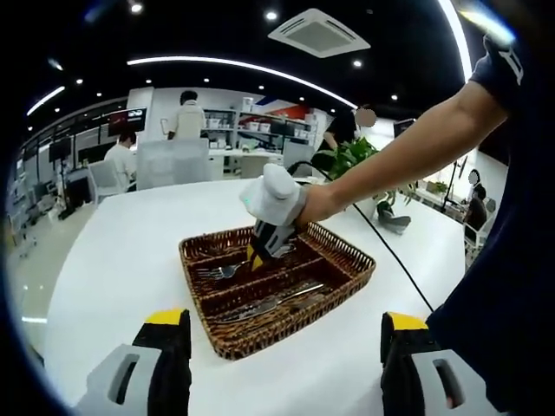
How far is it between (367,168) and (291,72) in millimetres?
3974

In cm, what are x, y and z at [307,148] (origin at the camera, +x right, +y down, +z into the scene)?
(23.3, -89.7, 203.0)

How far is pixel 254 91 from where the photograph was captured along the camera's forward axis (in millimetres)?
3907

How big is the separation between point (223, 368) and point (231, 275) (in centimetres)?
17.7

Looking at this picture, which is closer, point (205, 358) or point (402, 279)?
point (205, 358)

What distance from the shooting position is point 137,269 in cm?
28.0

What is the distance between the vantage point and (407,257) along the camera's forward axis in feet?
1.578

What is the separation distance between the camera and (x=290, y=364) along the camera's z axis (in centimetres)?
19.3

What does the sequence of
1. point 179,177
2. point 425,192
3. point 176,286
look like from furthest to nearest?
point 425,192 → point 179,177 → point 176,286

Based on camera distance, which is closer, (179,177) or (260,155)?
(179,177)

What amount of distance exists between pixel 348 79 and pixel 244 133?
2.783 meters

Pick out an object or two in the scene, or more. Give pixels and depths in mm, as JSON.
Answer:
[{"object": "wicker tray", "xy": [221, 334], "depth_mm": 216}]

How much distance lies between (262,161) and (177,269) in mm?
2814

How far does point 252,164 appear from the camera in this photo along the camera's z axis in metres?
3.015

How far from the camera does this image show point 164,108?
300.8 cm

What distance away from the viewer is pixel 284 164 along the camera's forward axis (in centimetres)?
192.9

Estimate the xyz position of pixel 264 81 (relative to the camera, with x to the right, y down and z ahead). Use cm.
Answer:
(-58.7, -355.0, 347.9)

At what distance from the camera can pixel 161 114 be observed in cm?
303.6
